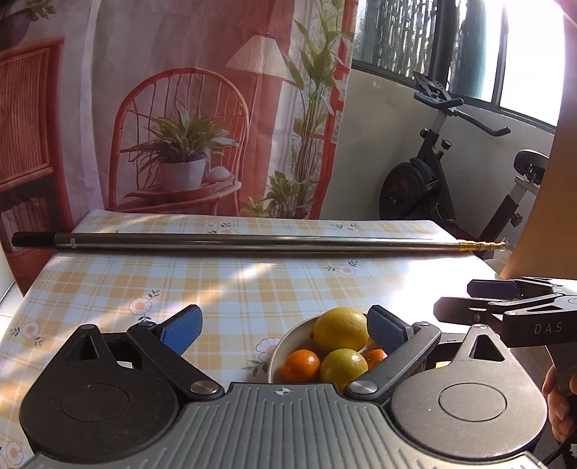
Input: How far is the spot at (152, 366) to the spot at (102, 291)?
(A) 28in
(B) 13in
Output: B
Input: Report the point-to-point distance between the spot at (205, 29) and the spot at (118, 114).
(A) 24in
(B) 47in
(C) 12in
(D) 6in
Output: C
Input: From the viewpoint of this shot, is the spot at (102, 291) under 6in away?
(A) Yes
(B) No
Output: B
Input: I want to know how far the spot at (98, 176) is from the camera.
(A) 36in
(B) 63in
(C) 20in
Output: C
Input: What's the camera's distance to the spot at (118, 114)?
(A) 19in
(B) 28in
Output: A
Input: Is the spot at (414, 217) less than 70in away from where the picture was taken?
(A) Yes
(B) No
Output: A
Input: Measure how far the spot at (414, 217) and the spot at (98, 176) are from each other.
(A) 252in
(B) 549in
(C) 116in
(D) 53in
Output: D
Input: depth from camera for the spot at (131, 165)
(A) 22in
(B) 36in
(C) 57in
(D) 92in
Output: A
